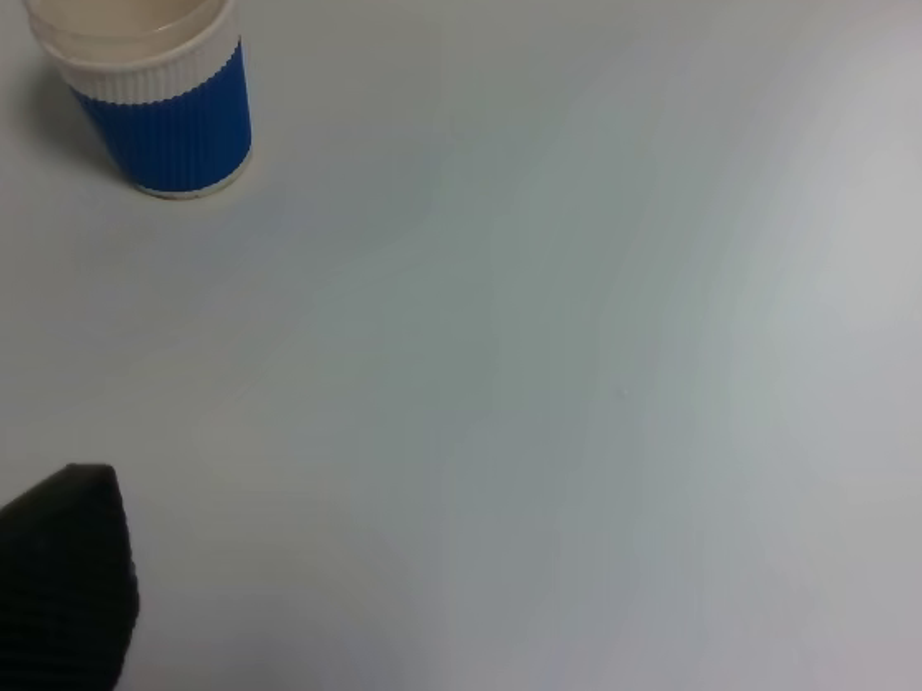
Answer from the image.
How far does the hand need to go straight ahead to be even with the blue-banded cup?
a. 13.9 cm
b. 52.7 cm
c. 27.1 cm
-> c
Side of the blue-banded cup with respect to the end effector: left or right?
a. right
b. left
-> b
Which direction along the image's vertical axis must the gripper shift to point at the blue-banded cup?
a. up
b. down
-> a
